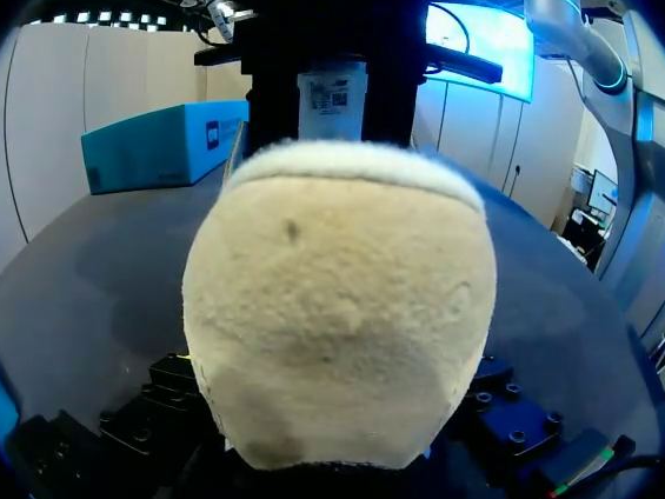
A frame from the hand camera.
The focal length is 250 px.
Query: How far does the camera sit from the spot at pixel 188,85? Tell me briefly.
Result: About 1.902 m.
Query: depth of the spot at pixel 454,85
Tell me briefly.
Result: The spot at pixel 454,85 sits about 1.591 m away.
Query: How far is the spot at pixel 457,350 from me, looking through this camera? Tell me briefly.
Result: 0.047 m or so.
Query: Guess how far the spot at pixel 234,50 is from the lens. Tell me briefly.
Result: It's 0.075 m away.
